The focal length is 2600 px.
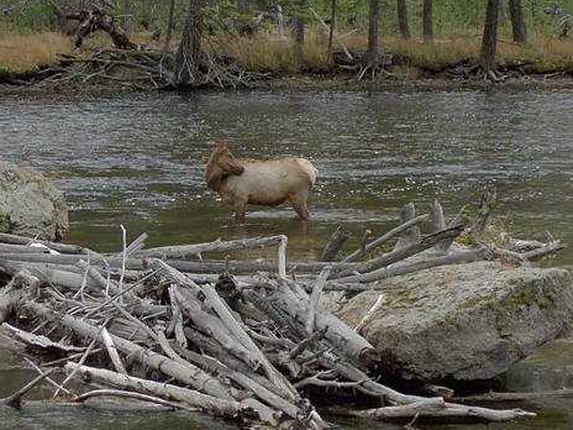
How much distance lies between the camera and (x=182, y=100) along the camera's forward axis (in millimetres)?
68798

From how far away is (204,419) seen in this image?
46.2 feet

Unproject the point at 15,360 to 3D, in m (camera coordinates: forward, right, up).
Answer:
(16.89, -1.76, -0.94)

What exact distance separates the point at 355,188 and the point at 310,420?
23937 mm

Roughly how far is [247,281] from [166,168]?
25.4 meters

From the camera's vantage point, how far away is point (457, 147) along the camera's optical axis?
4714cm

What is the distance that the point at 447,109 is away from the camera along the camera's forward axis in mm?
62568

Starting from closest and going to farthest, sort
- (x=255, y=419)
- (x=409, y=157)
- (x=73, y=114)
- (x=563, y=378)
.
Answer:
1. (x=255, y=419)
2. (x=563, y=378)
3. (x=409, y=157)
4. (x=73, y=114)

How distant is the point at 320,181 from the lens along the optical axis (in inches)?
1530

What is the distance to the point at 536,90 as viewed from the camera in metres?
73.8

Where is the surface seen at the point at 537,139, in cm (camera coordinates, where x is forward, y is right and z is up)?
(4977, 483, 146)

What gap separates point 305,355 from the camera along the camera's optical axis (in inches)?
600

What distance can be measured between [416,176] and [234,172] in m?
9.56

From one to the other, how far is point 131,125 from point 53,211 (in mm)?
28904

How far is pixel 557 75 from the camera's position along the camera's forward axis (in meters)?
79.7

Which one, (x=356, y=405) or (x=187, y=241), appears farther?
(x=187, y=241)

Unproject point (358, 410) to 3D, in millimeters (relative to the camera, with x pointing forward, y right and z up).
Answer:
(14731, 410, -1111)

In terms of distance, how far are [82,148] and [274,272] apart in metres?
28.9

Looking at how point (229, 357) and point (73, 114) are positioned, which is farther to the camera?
point (73, 114)

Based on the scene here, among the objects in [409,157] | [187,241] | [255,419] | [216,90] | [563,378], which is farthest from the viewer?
[216,90]

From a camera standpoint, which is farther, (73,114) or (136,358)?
(73,114)

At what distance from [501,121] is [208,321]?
40.9 meters

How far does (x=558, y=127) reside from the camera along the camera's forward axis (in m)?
53.7
